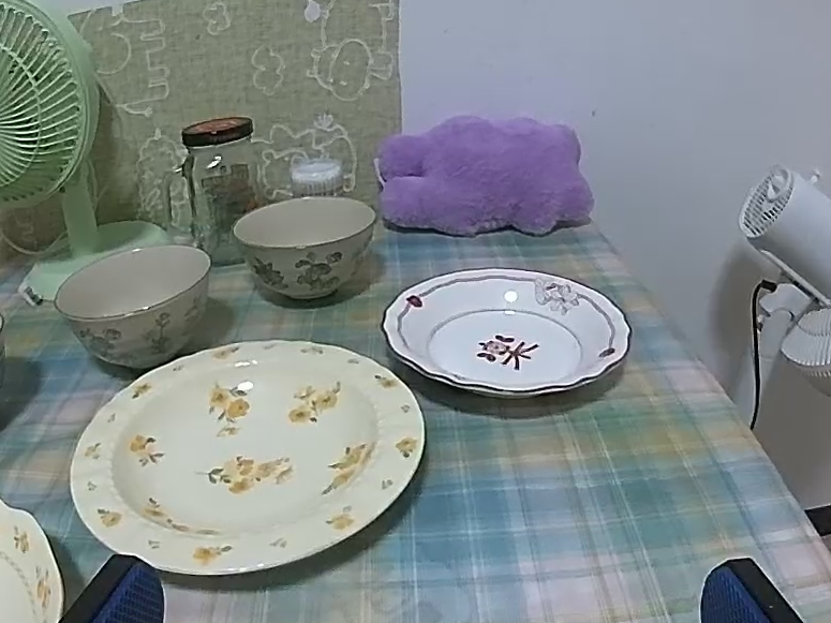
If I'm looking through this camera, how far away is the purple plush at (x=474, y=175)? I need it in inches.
Approximately 26.0 inches.
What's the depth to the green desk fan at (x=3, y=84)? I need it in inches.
Looks like 17.1 inches.
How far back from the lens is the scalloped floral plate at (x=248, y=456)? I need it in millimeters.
Estimated at 389 millimeters.
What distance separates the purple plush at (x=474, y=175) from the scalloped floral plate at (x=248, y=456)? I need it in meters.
I'd say 0.404 meters.
